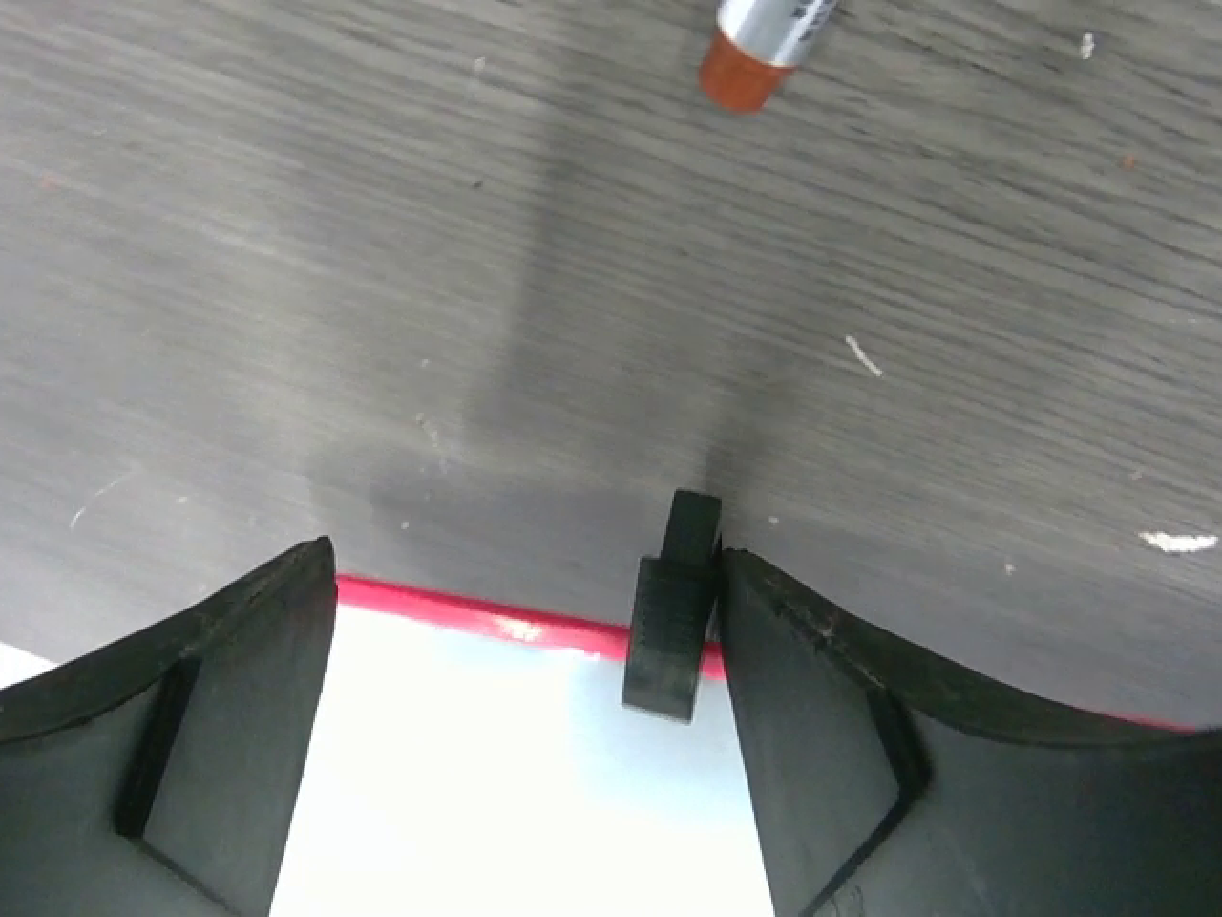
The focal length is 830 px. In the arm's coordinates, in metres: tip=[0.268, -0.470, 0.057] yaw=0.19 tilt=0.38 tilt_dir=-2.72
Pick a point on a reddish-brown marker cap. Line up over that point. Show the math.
Reddish-brown marker cap: pixel (737, 77)
Spot straight below the gripper: (584, 427)
Gap right in the image ≈ 0.017 m
Gap up in the image ≈ 0.082 m
Image right, in the arm's axes = (cos(yaw), sin(yaw)) = (cos(0.19), sin(0.19)) = (0.982, 0.189)
Image up, in the arm's axes = (-sin(yaw), cos(yaw)) = (-0.189, 0.982)
Move = gap right · image right + gap up · image up = 0.017 · (0.982, 0.189) + 0.082 · (-0.189, 0.982) = (0.001, 0.084) m
Goal = tip + move = (0.268, -0.470) + (0.001, 0.084) = (0.269, -0.386) m
Length of the move = √(0.001² + 0.084²) = 0.084 m
Lined up before moving (within 0.02 m)? 0.084 ≥ 0.02, so no
